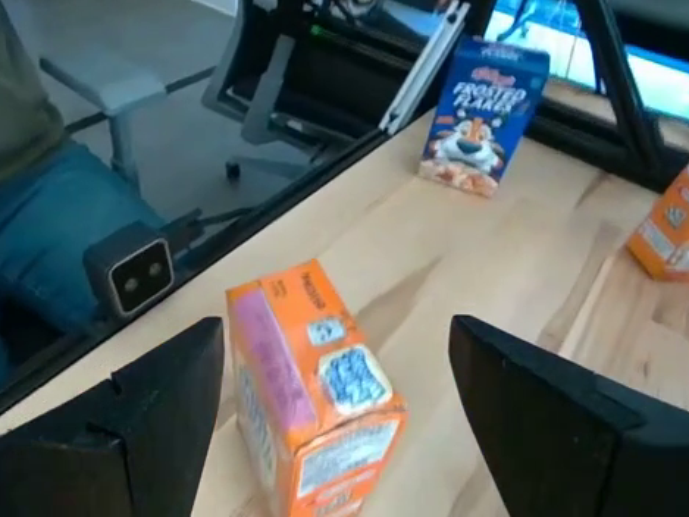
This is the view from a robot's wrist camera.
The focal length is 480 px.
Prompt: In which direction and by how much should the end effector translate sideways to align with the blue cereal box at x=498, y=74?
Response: Right by 14.7 centimeters.

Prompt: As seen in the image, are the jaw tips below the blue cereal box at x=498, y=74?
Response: Yes.

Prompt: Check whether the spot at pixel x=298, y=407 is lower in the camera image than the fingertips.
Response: Yes.

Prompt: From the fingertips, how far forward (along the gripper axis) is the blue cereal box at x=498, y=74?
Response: 30.1 centimeters.

